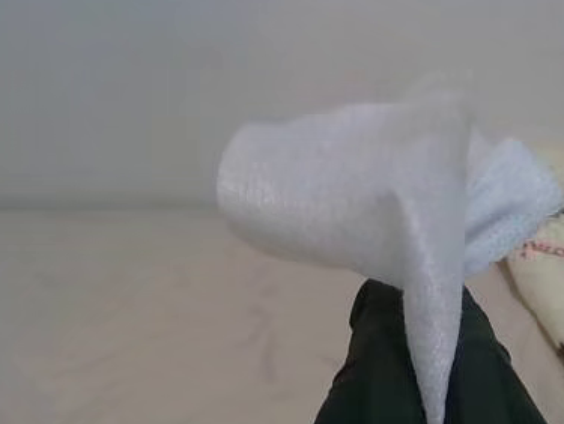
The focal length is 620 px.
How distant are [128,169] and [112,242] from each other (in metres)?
0.117

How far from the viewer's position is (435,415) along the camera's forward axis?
0.064 meters

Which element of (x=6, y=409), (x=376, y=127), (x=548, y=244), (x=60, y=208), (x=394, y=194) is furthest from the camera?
(x=60, y=208)

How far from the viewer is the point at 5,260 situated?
84.4cm

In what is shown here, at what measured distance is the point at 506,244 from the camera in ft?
0.309

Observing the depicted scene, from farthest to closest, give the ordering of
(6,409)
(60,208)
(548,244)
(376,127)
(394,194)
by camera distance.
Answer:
(60,208), (548,244), (6,409), (376,127), (394,194)

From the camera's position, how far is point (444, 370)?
0.219 feet

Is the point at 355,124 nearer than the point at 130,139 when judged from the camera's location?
Yes

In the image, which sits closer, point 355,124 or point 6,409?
point 355,124

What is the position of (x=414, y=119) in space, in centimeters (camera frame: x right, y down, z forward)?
(2.3, -1.6, 10.3)

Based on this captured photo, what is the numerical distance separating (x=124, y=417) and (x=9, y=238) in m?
0.390

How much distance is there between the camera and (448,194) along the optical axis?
0.085m

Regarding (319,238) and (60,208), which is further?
(60,208)

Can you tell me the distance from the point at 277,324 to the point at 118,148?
363 millimetres

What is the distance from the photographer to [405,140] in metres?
0.098

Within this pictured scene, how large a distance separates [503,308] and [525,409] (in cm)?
71.2

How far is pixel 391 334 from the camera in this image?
7.4 centimetres

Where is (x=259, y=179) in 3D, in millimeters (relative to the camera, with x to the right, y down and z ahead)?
(-4, -5, 106)

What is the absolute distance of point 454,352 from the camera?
0.069 meters

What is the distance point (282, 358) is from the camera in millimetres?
677

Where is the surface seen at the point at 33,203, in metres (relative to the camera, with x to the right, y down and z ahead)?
(-0.362, -0.011, 0.945)
